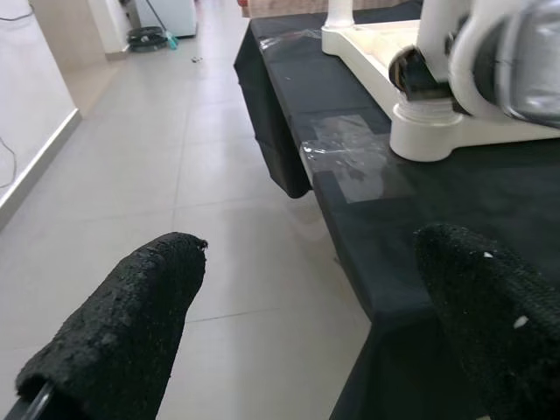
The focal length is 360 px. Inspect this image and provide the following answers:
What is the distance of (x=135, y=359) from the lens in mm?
63

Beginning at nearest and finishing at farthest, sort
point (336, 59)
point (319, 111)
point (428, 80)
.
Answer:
point (428, 80) → point (319, 111) → point (336, 59)

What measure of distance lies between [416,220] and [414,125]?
89 mm

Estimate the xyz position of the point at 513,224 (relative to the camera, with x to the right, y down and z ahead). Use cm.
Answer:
(15.7, 0.9, 24.1)

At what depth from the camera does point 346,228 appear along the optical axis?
233 millimetres

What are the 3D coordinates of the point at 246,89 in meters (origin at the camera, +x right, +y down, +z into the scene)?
(-0.091, -0.295, 0.866)

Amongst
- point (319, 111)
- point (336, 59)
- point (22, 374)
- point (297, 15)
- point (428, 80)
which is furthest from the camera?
point (297, 15)

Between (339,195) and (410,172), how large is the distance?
6.8cm

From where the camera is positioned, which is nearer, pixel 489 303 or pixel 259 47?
pixel 489 303

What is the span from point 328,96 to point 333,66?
115 mm

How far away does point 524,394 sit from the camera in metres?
0.06

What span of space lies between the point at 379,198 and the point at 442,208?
44mm

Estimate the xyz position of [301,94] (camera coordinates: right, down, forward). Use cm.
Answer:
(2.2, -14.0, 42.8)

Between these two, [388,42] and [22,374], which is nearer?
[22,374]

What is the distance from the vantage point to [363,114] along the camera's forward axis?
14.91 inches

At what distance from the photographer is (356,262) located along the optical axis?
207 millimetres

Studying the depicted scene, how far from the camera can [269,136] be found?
85.2 cm

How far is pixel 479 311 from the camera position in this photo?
73mm

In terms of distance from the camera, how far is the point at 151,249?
0.267ft

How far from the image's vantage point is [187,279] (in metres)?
0.09

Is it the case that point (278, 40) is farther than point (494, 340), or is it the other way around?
point (278, 40)

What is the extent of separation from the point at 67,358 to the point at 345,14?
0.58m

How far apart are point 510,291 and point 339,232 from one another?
0.17 m
